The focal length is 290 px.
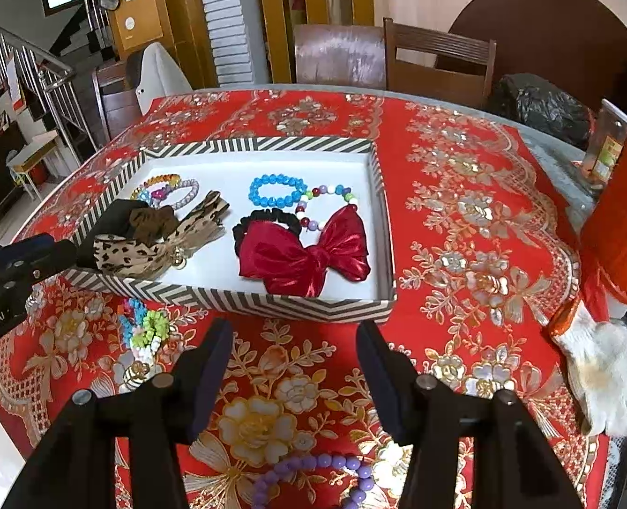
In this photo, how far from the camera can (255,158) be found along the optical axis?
1.170ft

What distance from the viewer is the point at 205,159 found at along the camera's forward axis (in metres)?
0.362

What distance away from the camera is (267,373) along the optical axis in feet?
0.622

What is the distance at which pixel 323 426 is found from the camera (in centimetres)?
16.4

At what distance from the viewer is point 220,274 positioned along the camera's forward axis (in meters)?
0.245

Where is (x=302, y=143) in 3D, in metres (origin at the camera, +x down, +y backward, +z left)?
(-0.138, -0.337, 0.012)

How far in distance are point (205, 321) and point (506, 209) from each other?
0.356 meters

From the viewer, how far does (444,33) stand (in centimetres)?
64.2

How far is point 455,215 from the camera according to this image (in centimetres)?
29.0

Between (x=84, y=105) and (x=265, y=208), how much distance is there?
2.422 metres

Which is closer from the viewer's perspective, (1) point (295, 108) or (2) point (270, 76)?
(1) point (295, 108)

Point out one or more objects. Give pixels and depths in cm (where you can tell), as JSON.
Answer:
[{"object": "striped tray", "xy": [257, 301], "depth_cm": 19.6}, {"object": "red bow", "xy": [304, 254], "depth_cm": 22.6}, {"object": "purple bead bracelet", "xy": [314, 493]}, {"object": "white glove", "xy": [600, 367]}, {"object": "leopard-print bow", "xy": [150, 250], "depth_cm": 23.3}]

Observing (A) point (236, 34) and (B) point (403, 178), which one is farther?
(A) point (236, 34)

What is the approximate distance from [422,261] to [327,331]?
0.366 feet

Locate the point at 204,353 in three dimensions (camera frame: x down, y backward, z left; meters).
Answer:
(0.034, -0.089, 0.037)

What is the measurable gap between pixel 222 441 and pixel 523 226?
0.371 meters

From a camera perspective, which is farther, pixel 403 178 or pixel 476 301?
pixel 403 178

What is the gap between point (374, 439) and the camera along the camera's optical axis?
157mm
